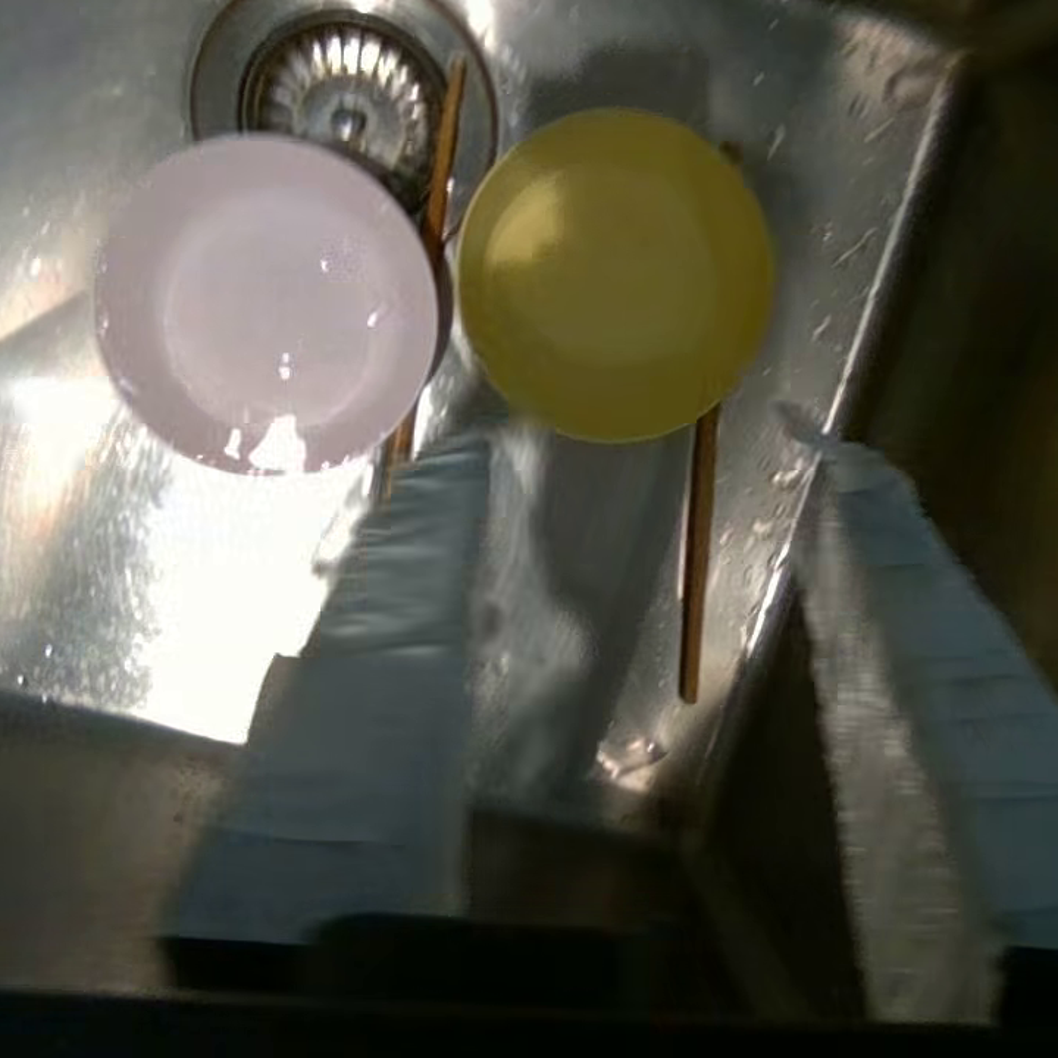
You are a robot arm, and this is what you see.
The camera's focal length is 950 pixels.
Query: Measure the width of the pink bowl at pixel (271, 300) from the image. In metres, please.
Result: ~0.123 metres
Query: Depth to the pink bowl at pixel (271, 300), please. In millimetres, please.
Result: ~345 millimetres
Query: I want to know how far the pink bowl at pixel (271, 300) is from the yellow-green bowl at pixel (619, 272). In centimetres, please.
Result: ~12.9 centimetres
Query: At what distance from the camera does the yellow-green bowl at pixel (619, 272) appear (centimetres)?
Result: ~35.8 centimetres
